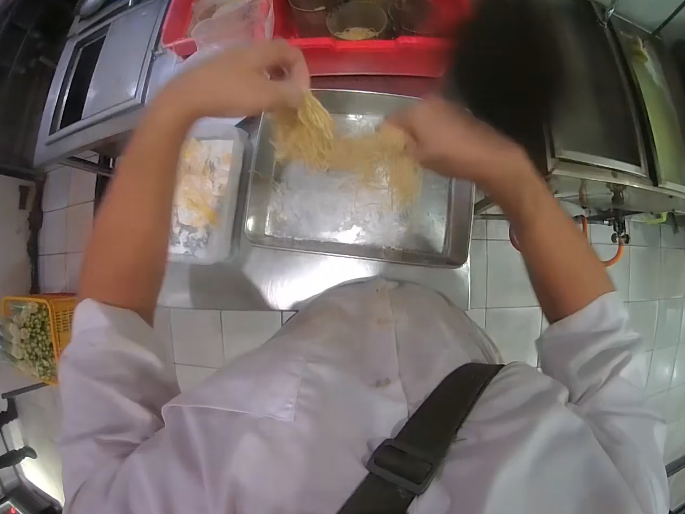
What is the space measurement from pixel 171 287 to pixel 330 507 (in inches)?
21.27

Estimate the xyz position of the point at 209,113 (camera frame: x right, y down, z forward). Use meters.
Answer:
(-0.107, -0.117, 0.237)

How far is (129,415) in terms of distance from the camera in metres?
0.19

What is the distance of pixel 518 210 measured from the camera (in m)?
0.27

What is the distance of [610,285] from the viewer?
0.864 ft

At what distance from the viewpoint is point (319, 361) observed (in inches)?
9.65

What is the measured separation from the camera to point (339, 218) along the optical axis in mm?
566

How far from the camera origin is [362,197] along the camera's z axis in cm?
56.3

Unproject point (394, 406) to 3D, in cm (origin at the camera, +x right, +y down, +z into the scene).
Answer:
(3.4, 9.8, 20.3)

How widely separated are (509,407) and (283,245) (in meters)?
0.45

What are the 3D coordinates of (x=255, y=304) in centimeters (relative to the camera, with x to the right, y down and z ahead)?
(-15.2, 8.1, 56.2)

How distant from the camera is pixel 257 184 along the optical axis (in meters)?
0.56

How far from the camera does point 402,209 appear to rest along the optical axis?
559 mm

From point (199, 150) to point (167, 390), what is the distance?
0.48m

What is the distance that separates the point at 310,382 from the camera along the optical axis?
0.22 metres
